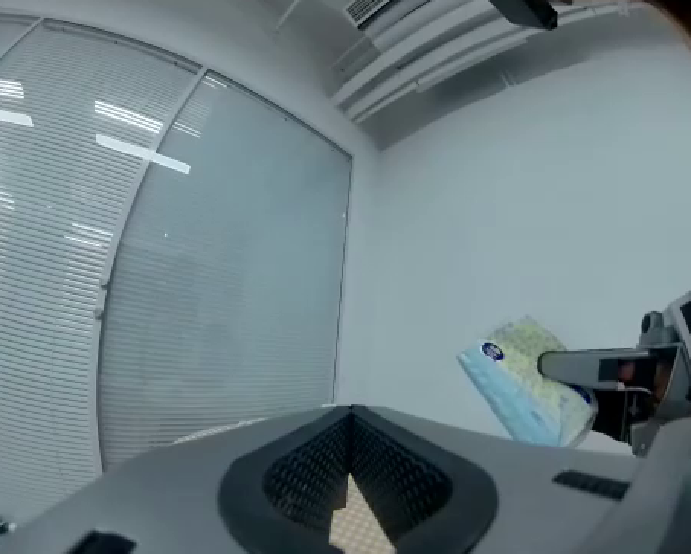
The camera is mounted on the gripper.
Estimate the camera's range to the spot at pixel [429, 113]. 1565mm from the camera.
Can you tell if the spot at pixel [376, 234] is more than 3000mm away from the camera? No.
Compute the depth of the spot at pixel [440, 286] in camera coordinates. Depth: 1188mm.
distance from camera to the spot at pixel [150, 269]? Somewhere near 710mm.
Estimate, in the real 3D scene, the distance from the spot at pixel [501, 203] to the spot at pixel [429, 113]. I'd say 1052mm.
